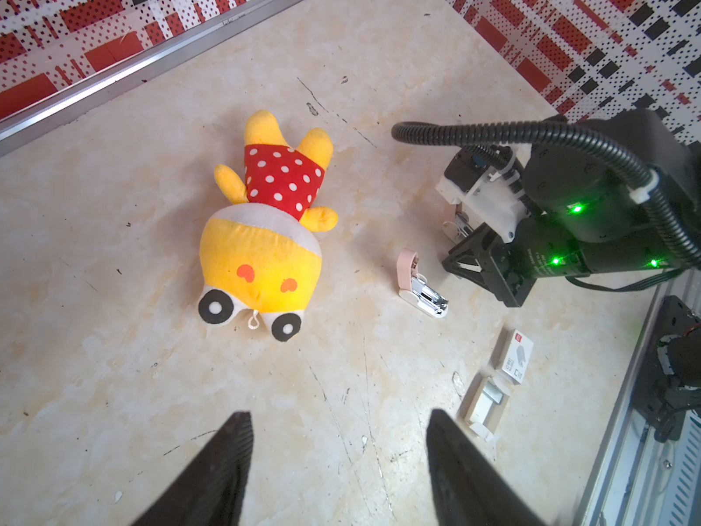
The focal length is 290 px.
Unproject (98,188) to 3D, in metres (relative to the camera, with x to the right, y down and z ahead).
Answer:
(-0.272, -0.075, 0.307)

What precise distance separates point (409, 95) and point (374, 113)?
0.07 meters

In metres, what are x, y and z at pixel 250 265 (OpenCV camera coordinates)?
(-0.086, 0.002, 0.251)

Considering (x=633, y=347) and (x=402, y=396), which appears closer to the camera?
(x=402, y=396)

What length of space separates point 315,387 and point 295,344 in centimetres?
4.7

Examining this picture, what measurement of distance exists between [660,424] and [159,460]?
60.5 cm

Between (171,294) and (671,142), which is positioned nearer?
(671,142)

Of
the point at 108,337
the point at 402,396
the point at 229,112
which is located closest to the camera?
the point at 108,337

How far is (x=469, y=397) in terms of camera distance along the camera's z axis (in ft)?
1.18

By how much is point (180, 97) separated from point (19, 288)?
0.838 ft

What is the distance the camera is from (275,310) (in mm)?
274

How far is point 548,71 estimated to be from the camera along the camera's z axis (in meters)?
0.59

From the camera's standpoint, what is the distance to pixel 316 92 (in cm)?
41.9

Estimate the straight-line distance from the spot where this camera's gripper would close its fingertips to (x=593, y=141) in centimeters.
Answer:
18.3

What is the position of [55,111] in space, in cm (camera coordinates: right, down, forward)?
(-34.0, -16.3, 32.5)

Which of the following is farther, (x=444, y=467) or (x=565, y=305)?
(x=565, y=305)

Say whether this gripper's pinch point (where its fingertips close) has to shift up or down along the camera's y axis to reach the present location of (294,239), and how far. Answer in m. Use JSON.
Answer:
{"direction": "up", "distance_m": 0.070}

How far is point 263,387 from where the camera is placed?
30.1cm

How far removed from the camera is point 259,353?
0.31m

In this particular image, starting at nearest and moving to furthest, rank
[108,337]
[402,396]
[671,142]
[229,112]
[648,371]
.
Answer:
1. [671,142]
2. [108,337]
3. [402,396]
4. [229,112]
5. [648,371]

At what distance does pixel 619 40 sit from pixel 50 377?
87.2 centimetres

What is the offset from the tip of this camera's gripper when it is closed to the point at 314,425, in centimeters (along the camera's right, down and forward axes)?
(-3.3, 10.6, 21.0)

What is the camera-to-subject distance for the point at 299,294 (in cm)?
27.7

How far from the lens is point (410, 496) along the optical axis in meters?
0.31

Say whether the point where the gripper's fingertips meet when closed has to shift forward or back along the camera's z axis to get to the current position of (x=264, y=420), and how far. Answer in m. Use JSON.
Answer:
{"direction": "forward", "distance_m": 0.199}

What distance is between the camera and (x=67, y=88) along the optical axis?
348mm

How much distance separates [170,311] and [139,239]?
8.1 cm
